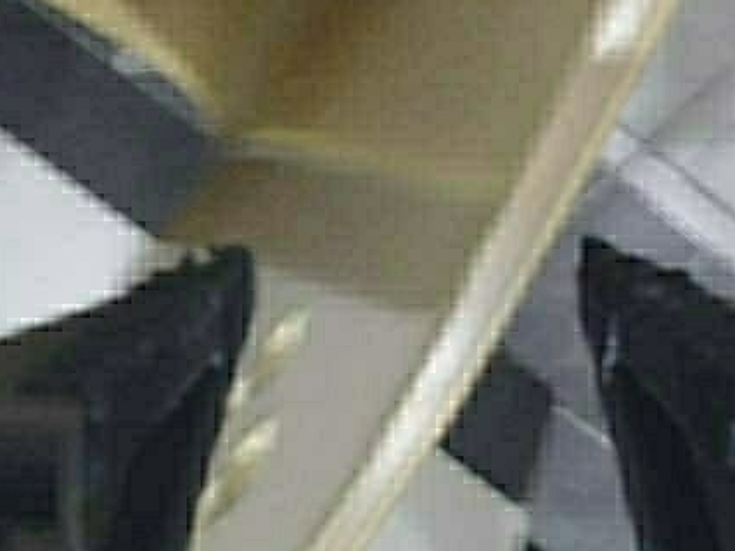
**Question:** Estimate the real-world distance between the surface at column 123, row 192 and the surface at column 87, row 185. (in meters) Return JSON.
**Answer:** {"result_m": 0.03}

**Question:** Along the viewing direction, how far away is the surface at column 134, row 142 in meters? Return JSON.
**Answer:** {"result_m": 1.08}

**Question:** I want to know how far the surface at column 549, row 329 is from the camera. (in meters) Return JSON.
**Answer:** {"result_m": 1.16}

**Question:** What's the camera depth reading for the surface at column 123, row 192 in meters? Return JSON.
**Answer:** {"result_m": 1.04}

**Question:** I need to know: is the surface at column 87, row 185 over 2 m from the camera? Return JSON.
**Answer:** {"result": false}

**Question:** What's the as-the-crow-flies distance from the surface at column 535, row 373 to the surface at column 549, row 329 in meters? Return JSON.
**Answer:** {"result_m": 0.07}

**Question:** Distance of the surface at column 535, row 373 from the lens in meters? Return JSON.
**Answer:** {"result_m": 1.20}

